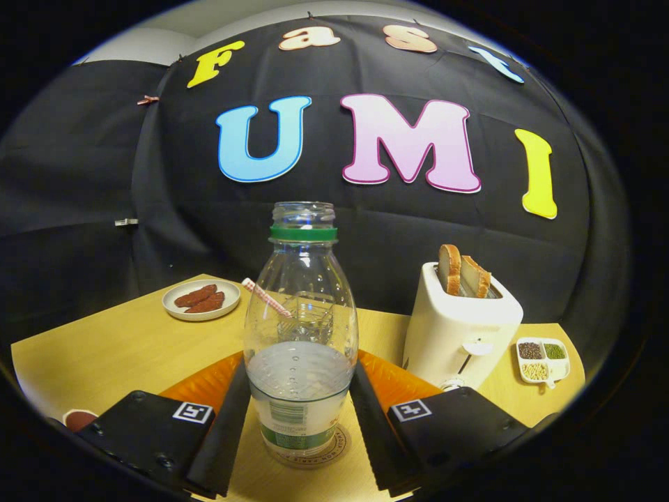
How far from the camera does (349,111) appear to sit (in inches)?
19.24

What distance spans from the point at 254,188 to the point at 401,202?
0.408 m

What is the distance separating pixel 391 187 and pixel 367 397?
502 mm

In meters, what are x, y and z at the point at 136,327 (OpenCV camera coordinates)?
(-0.414, 0.186, 0.324)

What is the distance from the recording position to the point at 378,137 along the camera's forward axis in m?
0.485

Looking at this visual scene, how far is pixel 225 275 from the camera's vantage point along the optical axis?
72.1 cm

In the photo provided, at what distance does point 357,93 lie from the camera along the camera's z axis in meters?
0.468

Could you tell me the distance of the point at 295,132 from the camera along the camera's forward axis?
54.0cm

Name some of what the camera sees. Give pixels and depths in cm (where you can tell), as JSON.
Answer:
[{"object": "plate", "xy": [201, 300], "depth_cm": 47.2}, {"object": "bottle", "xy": [300, 335], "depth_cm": 9.3}, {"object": "toaster", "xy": [463, 328], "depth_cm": 18.5}, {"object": "bench", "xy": [121, 348], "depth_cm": 24.0}, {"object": "round coaster", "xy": [330, 450]}]

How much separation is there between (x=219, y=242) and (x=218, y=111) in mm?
555

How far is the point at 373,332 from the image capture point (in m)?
0.419

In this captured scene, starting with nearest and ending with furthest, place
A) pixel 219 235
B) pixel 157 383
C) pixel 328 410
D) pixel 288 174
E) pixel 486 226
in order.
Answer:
pixel 328 410 < pixel 157 383 < pixel 486 226 < pixel 288 174 < pixel 219 235

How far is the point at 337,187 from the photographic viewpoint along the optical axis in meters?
0.542

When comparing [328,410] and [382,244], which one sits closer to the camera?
[328,410]

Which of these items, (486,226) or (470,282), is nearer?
(470,282)

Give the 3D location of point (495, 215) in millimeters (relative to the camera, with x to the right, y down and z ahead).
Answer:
(392, -101, 446)

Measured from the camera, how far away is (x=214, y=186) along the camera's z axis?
2.152ft

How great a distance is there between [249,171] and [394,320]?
59.7cm
